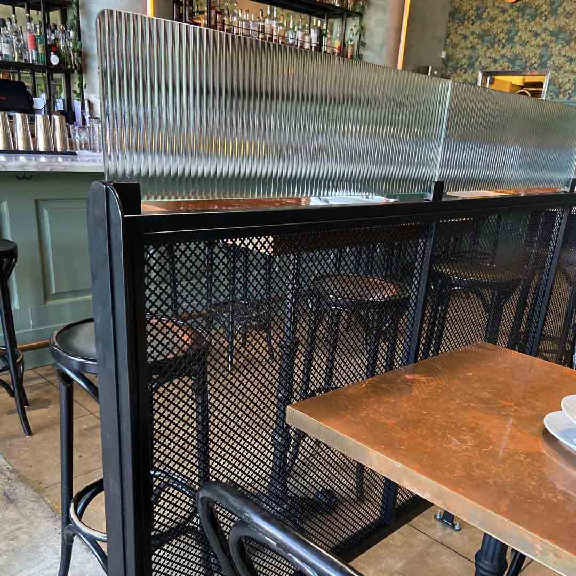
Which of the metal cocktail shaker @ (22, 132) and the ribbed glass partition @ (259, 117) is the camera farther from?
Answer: The metal cocktail shaker.
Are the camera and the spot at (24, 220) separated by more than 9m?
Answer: Nope.
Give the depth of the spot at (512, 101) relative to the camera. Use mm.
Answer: 2984mm.
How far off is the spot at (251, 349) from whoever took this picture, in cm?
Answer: 232cm.
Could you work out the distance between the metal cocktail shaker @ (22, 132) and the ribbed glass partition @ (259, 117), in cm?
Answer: 214cm.
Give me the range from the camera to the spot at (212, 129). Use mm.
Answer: 2212mm.
